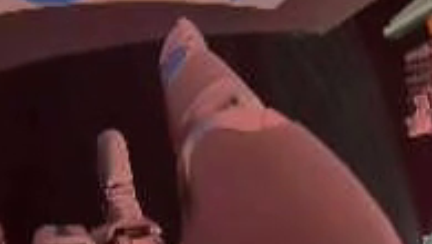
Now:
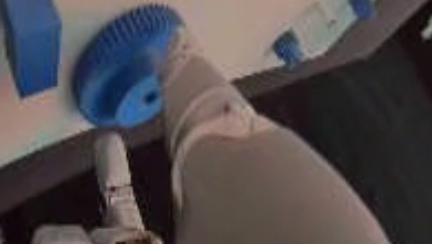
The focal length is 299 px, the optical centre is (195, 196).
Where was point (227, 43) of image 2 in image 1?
out of view
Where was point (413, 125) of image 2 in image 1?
[362, 116]
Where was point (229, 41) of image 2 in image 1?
out of view
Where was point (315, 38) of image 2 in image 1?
out of view
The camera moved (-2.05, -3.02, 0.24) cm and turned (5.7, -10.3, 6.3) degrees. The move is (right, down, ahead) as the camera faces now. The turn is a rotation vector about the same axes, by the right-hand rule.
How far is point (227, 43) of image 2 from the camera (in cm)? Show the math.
In image 1: out of view, so can't triangulate
Depth ≈ 18.2 cm
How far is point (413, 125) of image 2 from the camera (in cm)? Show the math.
In image 1: (362, 116)
Lens distortion: too large to triangulate
Depth ≈ 149.2 cm
